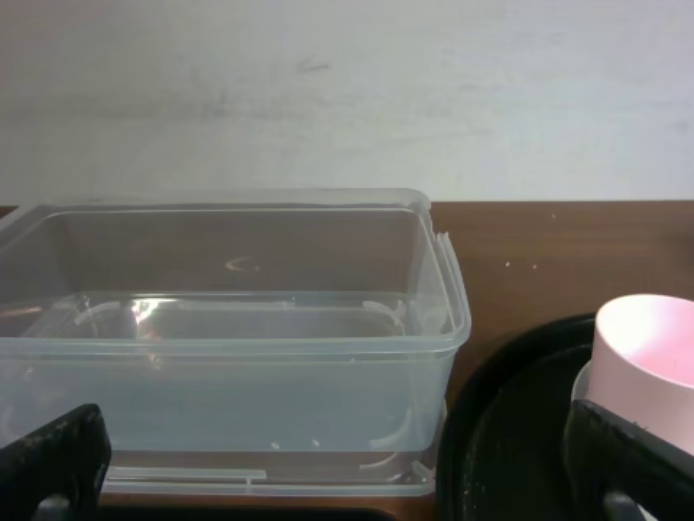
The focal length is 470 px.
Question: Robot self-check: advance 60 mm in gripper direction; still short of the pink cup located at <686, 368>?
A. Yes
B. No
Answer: A.

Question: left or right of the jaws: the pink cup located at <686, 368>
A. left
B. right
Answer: B.

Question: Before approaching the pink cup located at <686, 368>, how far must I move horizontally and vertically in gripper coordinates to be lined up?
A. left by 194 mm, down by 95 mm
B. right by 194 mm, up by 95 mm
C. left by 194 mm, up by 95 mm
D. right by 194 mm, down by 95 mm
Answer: D.

